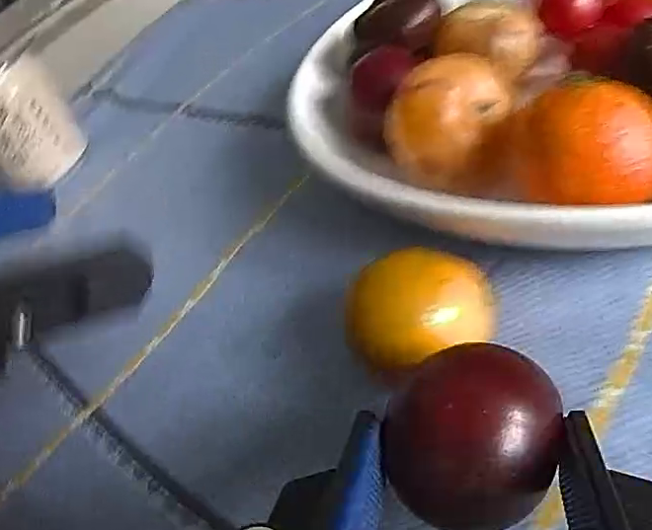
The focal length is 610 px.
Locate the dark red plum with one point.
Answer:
(473, 452)

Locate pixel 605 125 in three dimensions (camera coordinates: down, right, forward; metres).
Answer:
(-0.038, 0.072, 0.146)

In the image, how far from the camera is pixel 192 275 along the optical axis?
0.250 meters

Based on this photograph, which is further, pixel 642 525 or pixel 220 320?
pixel 220 320

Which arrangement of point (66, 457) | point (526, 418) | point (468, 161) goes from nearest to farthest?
point (526, 418), point (468, 161), point (66, 457)

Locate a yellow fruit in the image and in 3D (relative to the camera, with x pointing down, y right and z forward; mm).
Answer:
(419, 306), at (10, 23, 147)

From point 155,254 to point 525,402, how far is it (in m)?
0.205

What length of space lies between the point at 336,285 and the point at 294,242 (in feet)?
0.113

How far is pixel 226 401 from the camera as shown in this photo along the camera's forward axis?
0.635 ft

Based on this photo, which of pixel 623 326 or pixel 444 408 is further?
pixel 623 326

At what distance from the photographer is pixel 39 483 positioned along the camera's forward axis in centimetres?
20.2

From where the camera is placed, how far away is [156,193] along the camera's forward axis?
12.46 inches

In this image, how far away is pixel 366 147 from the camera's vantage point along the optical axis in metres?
0.226

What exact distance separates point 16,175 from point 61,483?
0.253 meters

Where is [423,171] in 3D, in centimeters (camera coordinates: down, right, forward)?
(-3.0, 3.1, 19.1)

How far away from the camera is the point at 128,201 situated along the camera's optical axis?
325mm

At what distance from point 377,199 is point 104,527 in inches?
5.36

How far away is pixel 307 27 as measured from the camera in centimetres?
40.6

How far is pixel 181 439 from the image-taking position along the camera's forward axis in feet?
0.625
